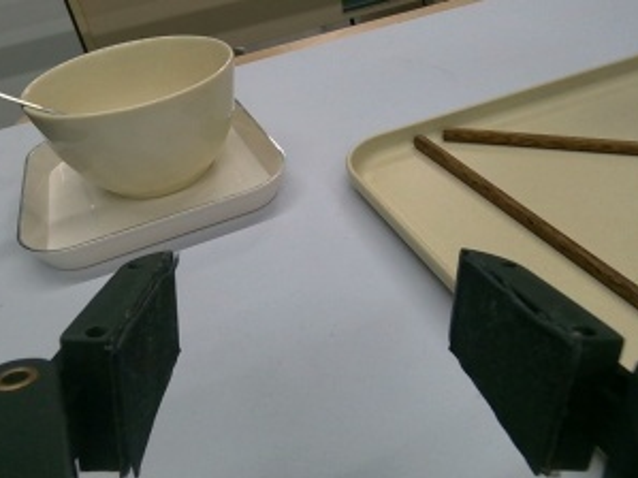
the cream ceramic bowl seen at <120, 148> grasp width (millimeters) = 100
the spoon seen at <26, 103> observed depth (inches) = 9.7
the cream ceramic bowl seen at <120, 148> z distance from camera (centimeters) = 23.3
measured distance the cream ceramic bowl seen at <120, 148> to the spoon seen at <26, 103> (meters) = 0.064
